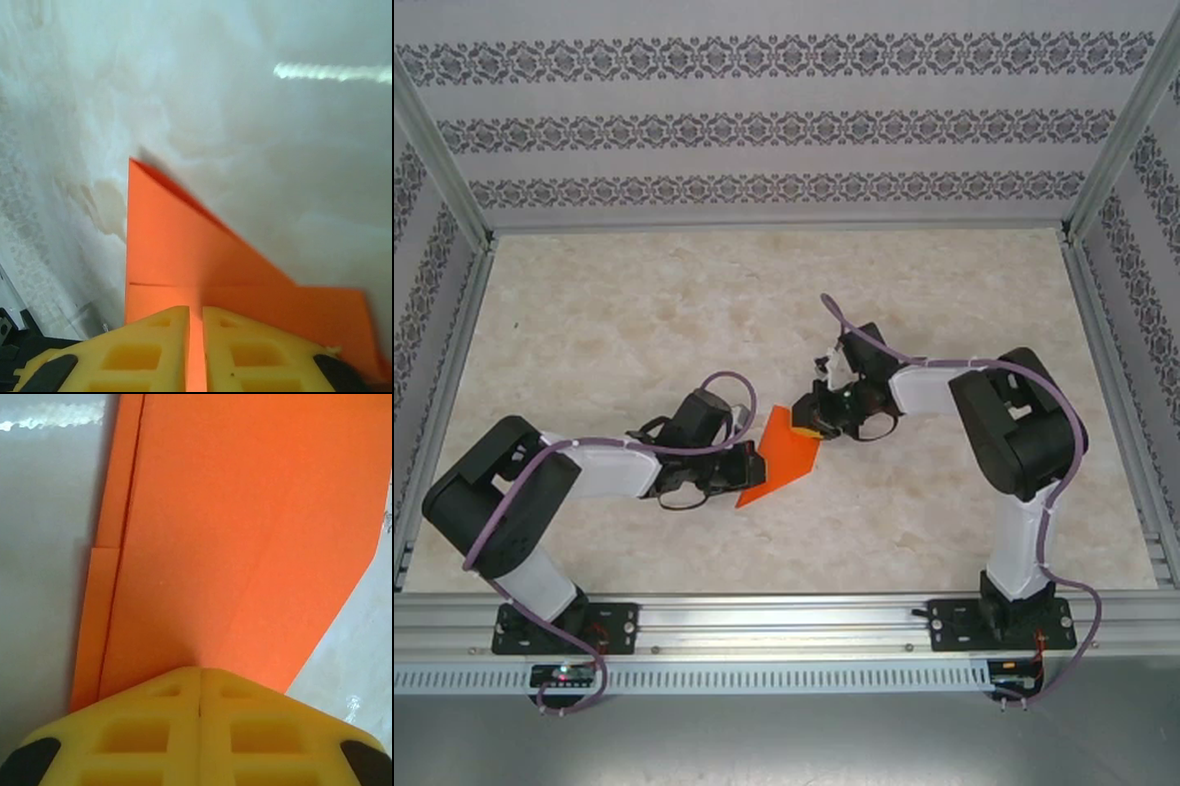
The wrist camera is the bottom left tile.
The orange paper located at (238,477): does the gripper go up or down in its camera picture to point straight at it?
Up.
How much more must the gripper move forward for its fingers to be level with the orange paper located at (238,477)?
~0.018 m.
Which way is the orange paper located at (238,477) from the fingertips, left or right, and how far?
Right 0.008 m.
